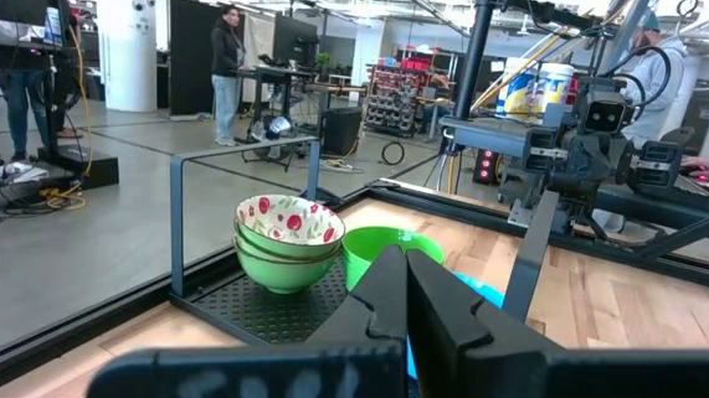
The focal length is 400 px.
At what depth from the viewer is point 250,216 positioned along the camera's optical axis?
0.476 m

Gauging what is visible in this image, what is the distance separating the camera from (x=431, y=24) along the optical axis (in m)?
4.684

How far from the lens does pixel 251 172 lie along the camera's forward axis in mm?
3239

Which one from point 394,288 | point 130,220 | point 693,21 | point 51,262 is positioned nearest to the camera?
point 394,288

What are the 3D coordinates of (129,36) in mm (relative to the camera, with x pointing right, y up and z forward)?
(-2279, 1652, 4134)

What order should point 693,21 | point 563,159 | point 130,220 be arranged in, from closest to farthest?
1. point 563,159
2. point 130,220
3. point 693,21

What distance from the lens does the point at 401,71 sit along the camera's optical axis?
452.0 centimetres

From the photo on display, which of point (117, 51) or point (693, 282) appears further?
point (117, 51)

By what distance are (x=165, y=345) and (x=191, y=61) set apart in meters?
4.662

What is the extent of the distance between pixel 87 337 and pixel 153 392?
1.481 feet

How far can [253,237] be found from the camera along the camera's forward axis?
0.434 metres

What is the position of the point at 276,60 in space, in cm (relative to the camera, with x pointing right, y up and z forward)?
(-83.2, 148.6, 431.3)

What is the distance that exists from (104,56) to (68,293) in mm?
3404

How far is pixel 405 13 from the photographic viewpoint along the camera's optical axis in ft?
15.344

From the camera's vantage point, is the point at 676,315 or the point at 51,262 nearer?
the point at 676,315

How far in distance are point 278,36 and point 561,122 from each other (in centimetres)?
412.3

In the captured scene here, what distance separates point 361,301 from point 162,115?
17.499 feet

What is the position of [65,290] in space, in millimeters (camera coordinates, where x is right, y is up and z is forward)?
(-1222, -388, 1743)

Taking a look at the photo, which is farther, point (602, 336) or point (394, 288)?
point (602, 336)

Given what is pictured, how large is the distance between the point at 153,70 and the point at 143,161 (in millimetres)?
1640

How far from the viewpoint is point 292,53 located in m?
4.390

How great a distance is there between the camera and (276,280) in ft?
1.504

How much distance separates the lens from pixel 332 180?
312.1 centimetres
